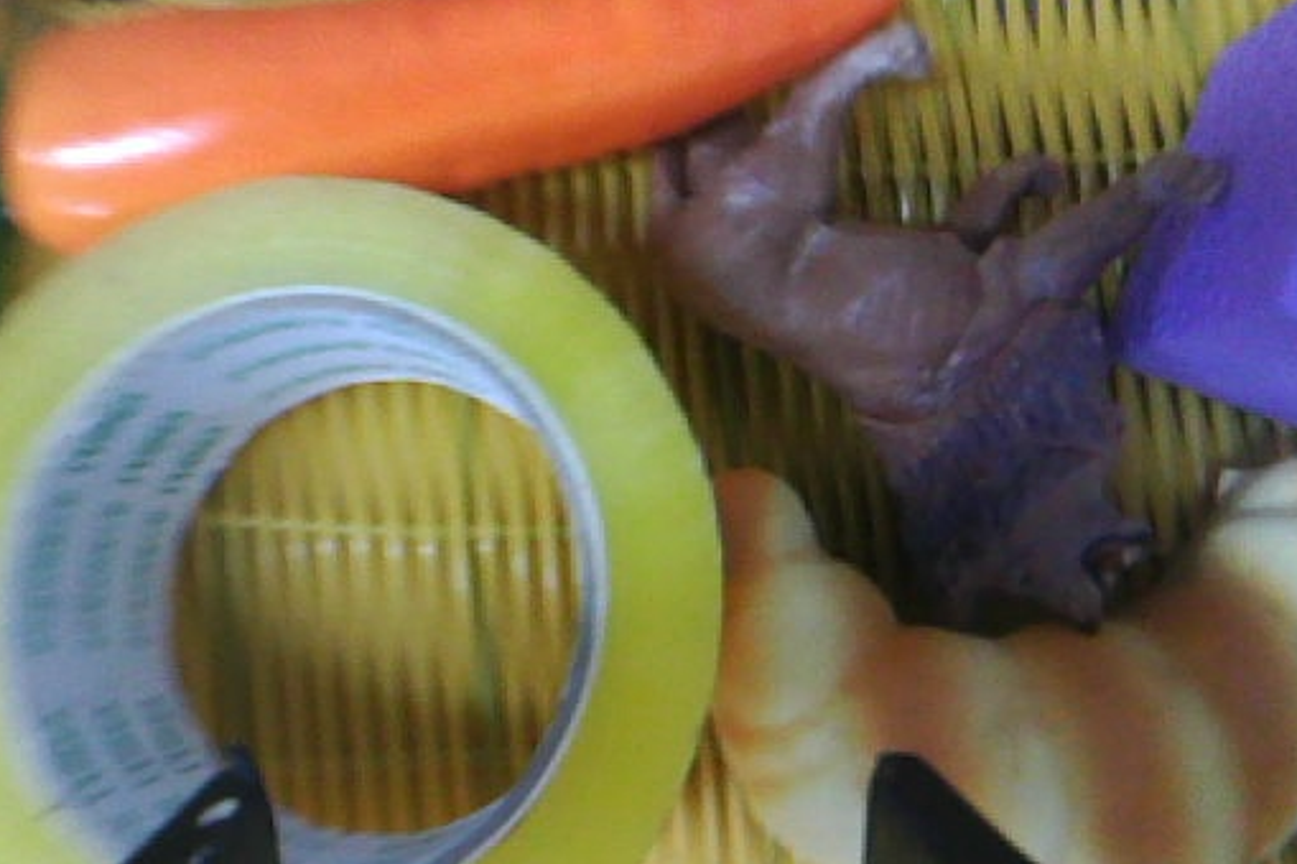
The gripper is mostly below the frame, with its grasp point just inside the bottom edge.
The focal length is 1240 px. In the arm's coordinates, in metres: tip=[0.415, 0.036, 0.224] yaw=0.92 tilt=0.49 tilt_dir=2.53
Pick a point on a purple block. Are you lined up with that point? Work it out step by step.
Purple block: pixel (1244, 296)
Where the gripper would land: (572, 804)
Gap right in the image ≈ 0.099 m
Gap up in the image ≈ 0.068 m
Image right, in the arm's axes = (cos(yaw), sin(yaw)) = (cos(0.92), sin(0.92)) = (0.606, 0.796)
Image up, in the arm's axes = (-sin(yaw), cos(yaw)) = (-0.796, 0.606)
Move = gap right * image right + gap up * image up = 0.099 * (0.606, 0.796) + 0.068 * (-0.796, 0.606) = (0.006, 0.120) m
New position = tip + move = (0.415, 0.036) + (0.006, 0.120) = (0.421, 0.156) m
Distance to move = sqrt(0.006^2 + 0.120^2) = 0.120 m
Lined up (within 0.02 m)? 0.120 >= 0.02, so no
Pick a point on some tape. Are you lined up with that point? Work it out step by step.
Tape: pixel (59, 470)
Where the gripper would land: (572, 804)
Gap right in the image ≈ -0.070 m
Gap up in the image ≈ 0.047 m
Image right, in the arm's axes = (cos(yaw), sin(yaw)) = (cos(0.92), sin(0.92)) = (0.606, 0.796)
Image up, in the arm's axes = (-sin(yaw), cos(yaw)) = (-0.796, 0.606)
Move = gap right * image right + gap up * image up = -0.070 * (0.606, 0.796) + 0.047 * (-0.796, 0.606) = (-0.080, -0.027) m
New position = tip + move = (0.415, 0.036) + (-0.080, -0.027) = (0.335, 0.009) m
Distance to move = sqrt((-0.080)^2 + (-0.027)^2) = 0.084 m
Lined up (within 0.02 m)? 0.084 >= 0.02, so no
